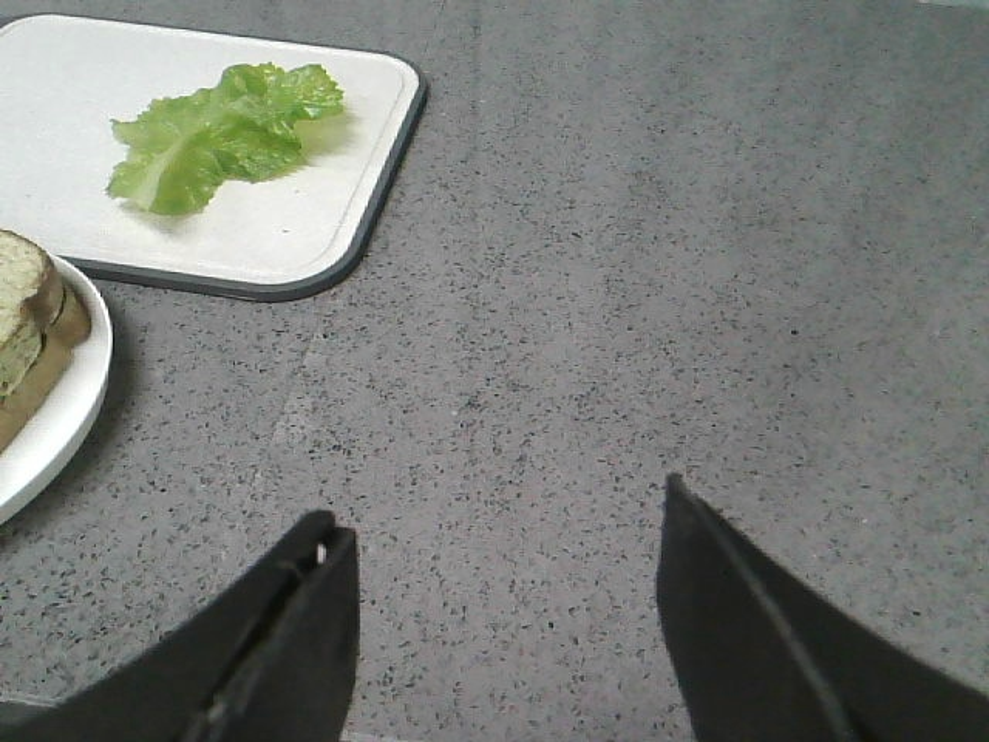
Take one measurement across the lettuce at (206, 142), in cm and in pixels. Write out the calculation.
Actual size: about 14.2 cm
Endpoints: (109, 185), (337, 85)
Apparent size = sqrt((337 - 109)^2 + (185 - 85)^2) = 249 px
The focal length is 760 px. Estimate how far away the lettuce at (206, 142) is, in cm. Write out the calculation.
Distance = focal length * actual size / apparent size = 760 * 14.2 / 249 = 43.3 cm
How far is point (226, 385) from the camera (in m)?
0.35
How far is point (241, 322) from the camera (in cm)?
37.3
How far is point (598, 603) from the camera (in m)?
0.29
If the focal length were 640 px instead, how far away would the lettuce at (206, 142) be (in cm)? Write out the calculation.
Distance = focal length * actual size / apparent size = 640 * 14.2 / 249 = 36.5 cm
